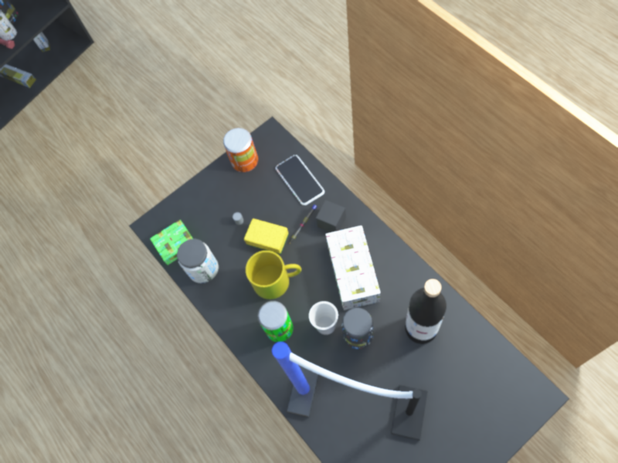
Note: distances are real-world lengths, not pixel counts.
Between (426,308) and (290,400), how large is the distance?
0.39m

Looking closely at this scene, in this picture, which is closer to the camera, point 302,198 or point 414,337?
point 414,337

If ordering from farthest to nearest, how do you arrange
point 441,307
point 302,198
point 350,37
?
point 350,37
point 302,198
point 441,307

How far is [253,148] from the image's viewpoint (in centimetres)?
159.9

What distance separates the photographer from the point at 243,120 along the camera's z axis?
249.5 centimetres

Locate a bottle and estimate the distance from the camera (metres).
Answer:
[426,312], 1.226 metres

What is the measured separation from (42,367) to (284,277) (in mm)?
1187

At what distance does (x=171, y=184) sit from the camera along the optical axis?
240.2 centimetres

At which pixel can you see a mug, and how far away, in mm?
(268, 272), 1519 mm

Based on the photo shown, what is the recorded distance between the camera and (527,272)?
1.79 meters

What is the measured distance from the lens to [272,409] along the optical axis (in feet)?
6.59

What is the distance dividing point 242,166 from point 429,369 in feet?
2.32

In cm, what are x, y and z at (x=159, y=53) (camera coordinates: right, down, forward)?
(-66.3, -79.0, 268.6)

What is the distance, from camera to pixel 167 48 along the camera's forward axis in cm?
269.4

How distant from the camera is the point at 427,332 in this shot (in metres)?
1.31

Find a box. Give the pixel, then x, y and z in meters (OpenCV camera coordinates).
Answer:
[171, 241], at (-0.354, 0.025, 1.553)

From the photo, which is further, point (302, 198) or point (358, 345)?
point (302, 198)

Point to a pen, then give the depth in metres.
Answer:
(303, 223), 1.561 metres

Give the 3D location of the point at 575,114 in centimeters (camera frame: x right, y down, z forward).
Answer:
(52.4, -23.0, 118.8)

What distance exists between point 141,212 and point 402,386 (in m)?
1.39

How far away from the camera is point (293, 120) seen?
8.108 feet
